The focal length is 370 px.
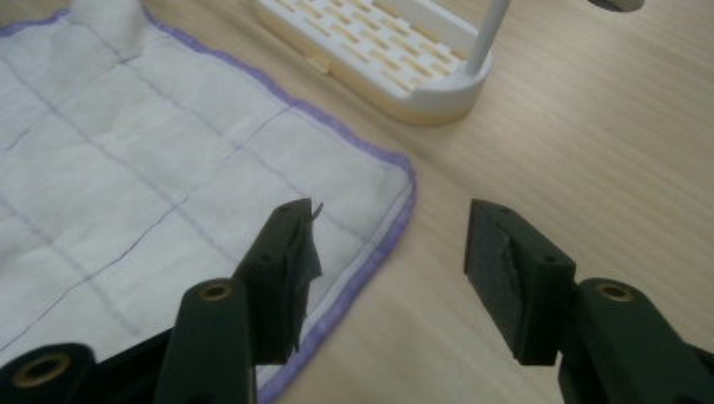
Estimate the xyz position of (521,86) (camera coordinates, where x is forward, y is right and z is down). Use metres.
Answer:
(0.219, 0.099, -0.069)

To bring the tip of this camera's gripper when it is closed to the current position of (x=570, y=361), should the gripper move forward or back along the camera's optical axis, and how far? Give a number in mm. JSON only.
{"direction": "back", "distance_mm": 45}

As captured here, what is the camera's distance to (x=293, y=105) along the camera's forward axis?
205 mm

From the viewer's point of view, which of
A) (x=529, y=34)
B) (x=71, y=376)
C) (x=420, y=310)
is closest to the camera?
(x=71, y=376)

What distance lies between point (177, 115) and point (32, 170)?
7.3cm

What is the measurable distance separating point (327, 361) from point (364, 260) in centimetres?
4.4

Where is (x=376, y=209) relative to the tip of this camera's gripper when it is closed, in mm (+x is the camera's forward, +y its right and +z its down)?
(64, 1, -3)

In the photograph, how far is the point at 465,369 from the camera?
14.3cm

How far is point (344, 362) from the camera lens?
143 mm

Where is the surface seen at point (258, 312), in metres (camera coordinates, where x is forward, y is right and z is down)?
(0.071, -0.019, 0.021)

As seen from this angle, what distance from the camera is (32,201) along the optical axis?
6.77 inches

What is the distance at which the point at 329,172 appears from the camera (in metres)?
0.185

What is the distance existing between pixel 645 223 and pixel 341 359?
0.524 ft

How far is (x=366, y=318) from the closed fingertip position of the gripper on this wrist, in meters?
0.058

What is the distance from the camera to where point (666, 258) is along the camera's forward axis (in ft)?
0.554

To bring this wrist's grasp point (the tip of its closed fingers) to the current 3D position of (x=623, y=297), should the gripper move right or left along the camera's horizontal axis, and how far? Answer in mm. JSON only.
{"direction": "right", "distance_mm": 39}

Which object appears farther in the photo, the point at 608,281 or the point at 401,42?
the point at 401,42

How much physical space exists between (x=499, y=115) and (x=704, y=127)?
0.389 feet

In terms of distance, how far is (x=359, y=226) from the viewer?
0.171 metres

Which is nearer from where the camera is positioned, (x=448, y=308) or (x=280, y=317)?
(x=280, y=317)

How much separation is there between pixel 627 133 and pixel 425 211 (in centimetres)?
13.0

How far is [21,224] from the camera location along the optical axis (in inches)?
6.55

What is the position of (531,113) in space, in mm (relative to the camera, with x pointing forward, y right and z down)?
(209, 100, -51)

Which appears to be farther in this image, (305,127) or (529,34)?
(529,34)

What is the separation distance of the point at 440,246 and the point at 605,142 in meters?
0.117

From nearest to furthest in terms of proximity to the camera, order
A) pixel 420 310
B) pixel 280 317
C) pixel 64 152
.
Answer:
pixel 280 317 → pixel 420 310 → pixel 64 152

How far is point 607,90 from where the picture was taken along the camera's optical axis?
0.221m
